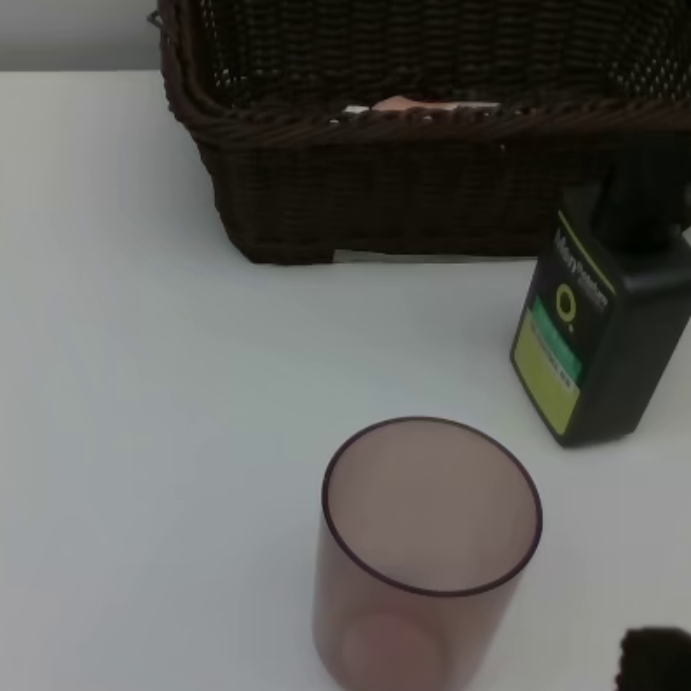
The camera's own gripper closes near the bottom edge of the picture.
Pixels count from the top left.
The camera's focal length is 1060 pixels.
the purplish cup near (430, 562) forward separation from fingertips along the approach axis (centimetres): 24
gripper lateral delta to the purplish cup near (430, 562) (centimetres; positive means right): 7
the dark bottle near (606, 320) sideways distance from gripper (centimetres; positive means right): 14
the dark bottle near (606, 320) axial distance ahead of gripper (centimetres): 28
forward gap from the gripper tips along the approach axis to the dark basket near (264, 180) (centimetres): 38
